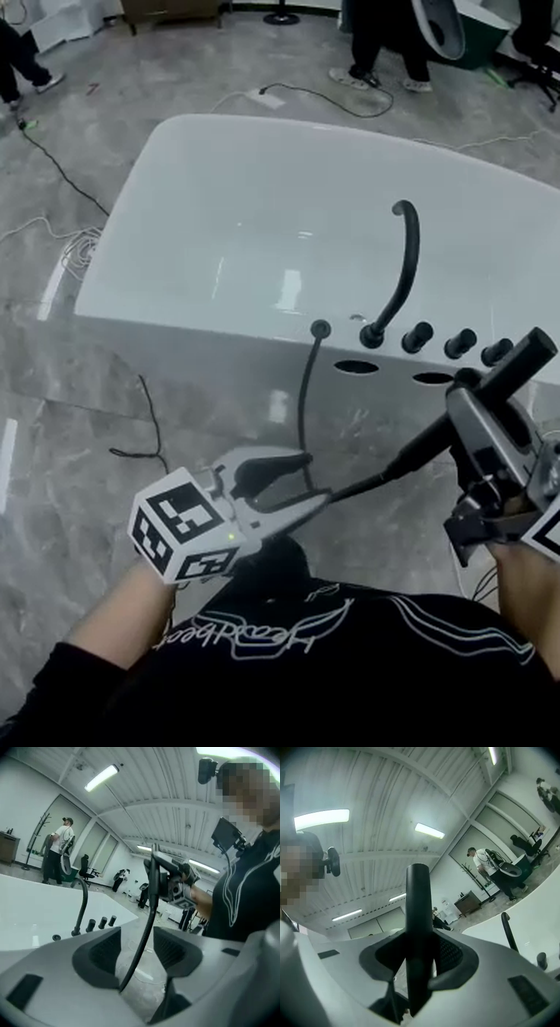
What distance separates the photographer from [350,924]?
123.07 inches

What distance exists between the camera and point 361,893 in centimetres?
237.6

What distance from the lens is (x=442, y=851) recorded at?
10.593ft

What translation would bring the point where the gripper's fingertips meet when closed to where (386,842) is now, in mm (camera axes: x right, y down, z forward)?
(-737, -1038, 1522)

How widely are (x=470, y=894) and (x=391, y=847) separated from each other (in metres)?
2.850

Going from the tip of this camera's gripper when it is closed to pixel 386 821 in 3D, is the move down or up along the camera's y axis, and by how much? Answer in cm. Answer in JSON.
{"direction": "up", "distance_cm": 128.8}

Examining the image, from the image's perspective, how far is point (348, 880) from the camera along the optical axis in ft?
5.503

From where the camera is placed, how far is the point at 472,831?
234.6 cm

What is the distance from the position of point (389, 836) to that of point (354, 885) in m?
1.615

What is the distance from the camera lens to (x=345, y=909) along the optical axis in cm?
224.4

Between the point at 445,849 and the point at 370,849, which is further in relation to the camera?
the point at 445,849

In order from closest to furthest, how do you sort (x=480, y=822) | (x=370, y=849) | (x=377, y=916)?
(x=370, y=849), (x=480, y=822), (x=377, y=916)

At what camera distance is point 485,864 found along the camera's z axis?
1396 mm

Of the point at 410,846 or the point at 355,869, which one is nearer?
the point at 355,869

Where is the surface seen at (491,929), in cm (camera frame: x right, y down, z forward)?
(73.4, 43.2, 62.0)

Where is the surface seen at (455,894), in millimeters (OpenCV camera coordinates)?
(1533, 344, 3404)

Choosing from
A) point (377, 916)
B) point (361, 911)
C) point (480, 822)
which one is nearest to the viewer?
point (480, 822)

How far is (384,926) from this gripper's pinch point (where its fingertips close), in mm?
4852

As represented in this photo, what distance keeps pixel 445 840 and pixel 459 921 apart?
10.484ft

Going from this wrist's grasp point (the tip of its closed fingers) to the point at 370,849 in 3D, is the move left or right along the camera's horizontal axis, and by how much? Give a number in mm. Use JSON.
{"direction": "left", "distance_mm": 1035}

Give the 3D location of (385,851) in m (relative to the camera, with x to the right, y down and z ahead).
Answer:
(-0.805, -0.819, 1.756)

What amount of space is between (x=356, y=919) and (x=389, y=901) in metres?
2.151

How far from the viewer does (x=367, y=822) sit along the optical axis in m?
1.062

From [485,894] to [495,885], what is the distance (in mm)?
459

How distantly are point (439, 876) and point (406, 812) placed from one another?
2.898 m

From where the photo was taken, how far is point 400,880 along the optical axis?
329.5 cm

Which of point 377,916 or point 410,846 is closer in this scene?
point 410,846
